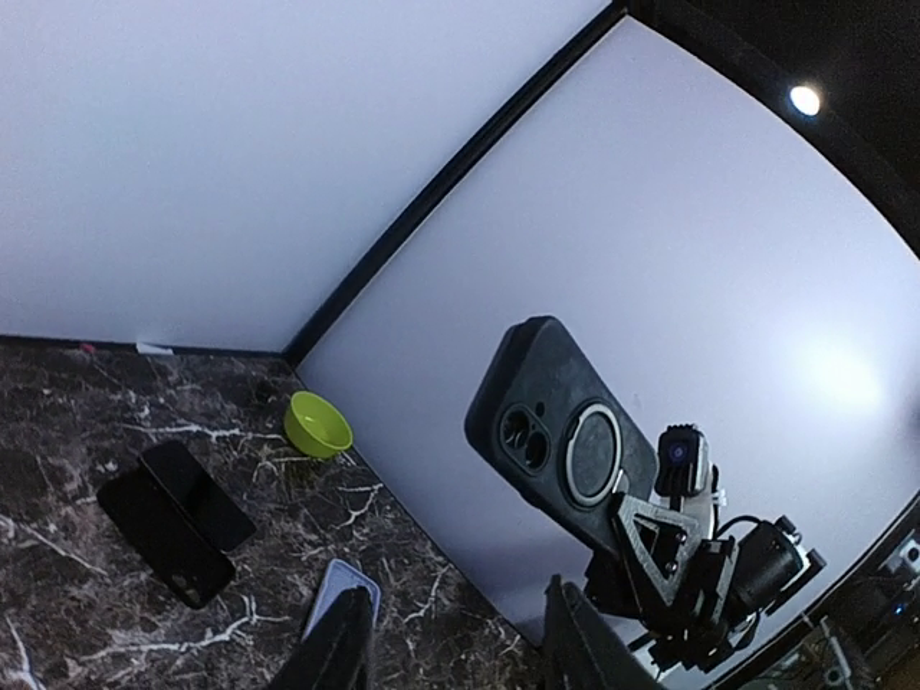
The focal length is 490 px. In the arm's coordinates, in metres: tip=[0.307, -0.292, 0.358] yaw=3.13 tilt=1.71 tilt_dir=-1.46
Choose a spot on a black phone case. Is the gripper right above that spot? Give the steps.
Black phone case: at (541, 377)
Going straight down, the gripper lands: below the image
Gap right in the image ≈ 0.021 m
Gap up in the image ≈ 0.133 m
Image right, in the arm's axes = (cos(yaw), sin(yaw)) = (cos(3.13), sin(3.13)) = (-1.000, 0.012)
Image up, in the arm's axes = (-sin(yaw), cos(yaw)) = (-0.012, -1.000)
Move = gap right × image right + gap up × image up = 0.021 × (-1.000, 0.012) + 0.133 × (-0.012, -1.000) = (-0.023, -0.133) m
Target = tip + move = (0.307, -0.292) + (-0.023, -0.133) = (0.284, -0.425) m
Distance to move = √((-0.023)² + (-0.133)²) = 0.135 m
Lined up (within 0.02 m)? 0.135 ≥ 0.02, so no
